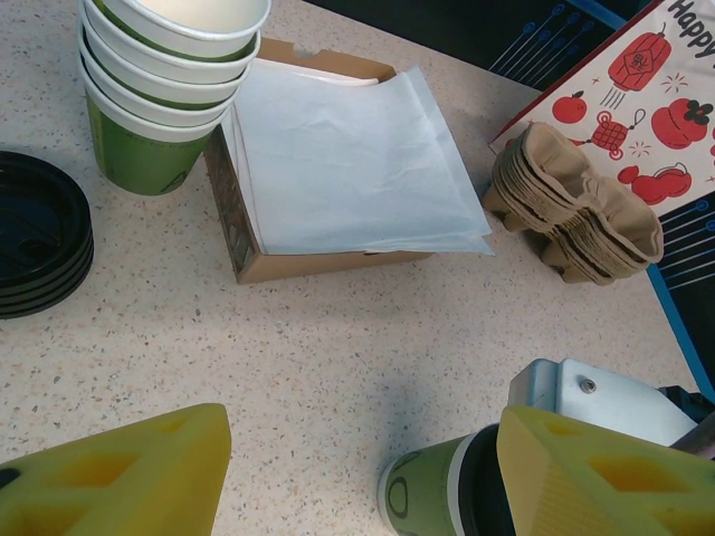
Holding the black lid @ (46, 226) still, which way must the gripper be shifted, right or left as the camera sees it, to end up at the black lid?
Answer: Left
Which way does the black lid travel if it's shoved outward, away from the photo's middle, left or right?
Answer: Left
Would a gripper nudging the top cup straight to the image's closest side edge push it left or right?
Answer: Left
Sideways bump of the top cup with the gripper: trailing edge is right or left, camera view?
Answer: Right
